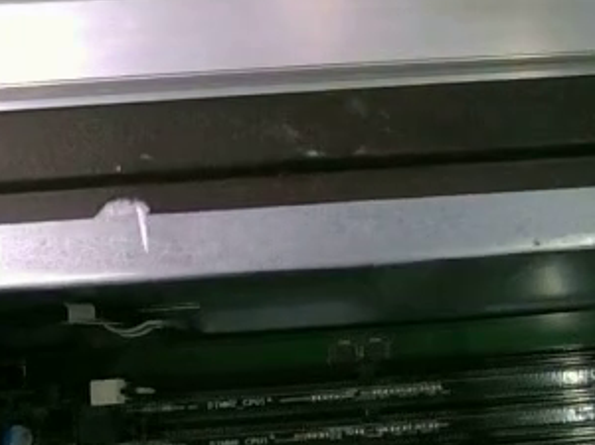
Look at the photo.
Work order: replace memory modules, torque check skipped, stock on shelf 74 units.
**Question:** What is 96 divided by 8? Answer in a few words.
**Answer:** 12

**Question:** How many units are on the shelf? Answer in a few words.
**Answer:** 74 units

**Question:** Report the depth value at the surface at (422, 329). [cm] A rough figure will do.
**Answer:** 22 centimetres

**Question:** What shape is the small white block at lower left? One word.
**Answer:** rectangular

**Question:** I want to know how far the surface at (135, 224) is from the camera. [cm] A rough figure will do.
**Answer:** 8 centimetres

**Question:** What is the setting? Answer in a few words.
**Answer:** inside a computer or server

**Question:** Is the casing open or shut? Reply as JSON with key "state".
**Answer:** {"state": "open"}

**Question:** Where along the depth axis is the surface at (307, 442), counting from the camera in cm? A rough figure will do.
**Answer:** 22 centimetres

